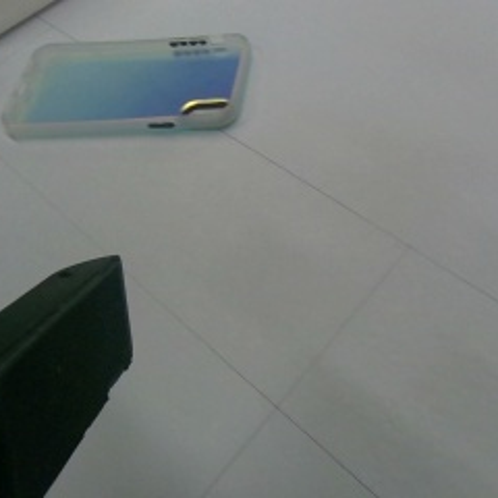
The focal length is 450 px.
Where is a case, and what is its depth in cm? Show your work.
Position in the image: (129, 86)
Endpoints: (13, 93), (245, 81)
Size in the image = √((245 - 13)² + (93 - 81)²) = 232 px
Real size ≈ 14.8 cm
Depth = focal length · real size / size in the image = 450 · 14.8 / 232 = 28.7 cm
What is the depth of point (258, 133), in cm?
25.3
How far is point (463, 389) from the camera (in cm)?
17.9
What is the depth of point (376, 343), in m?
0.191
